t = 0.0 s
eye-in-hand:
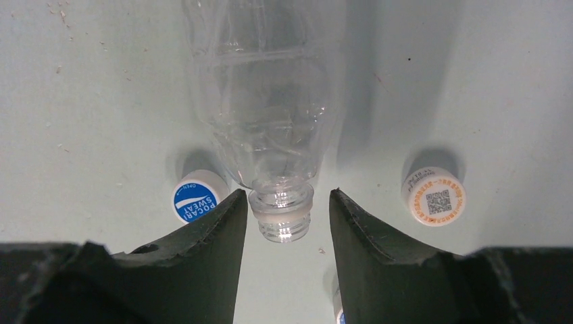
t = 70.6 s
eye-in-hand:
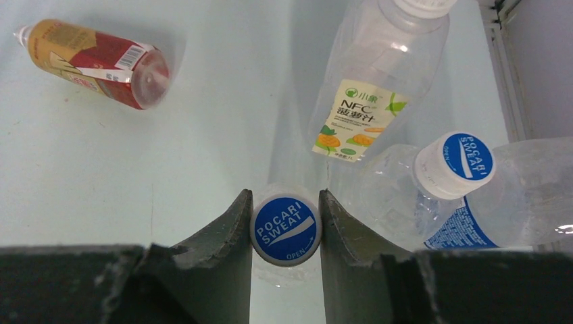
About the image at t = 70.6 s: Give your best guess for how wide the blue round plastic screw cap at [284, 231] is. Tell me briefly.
That'd be about 2.6 centimeters.
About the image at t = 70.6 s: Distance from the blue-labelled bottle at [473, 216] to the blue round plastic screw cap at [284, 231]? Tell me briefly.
Straight line: 15.8 centimeters.
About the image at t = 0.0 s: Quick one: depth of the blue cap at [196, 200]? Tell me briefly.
Roughly 15.8 centimeters from the viewpoint.
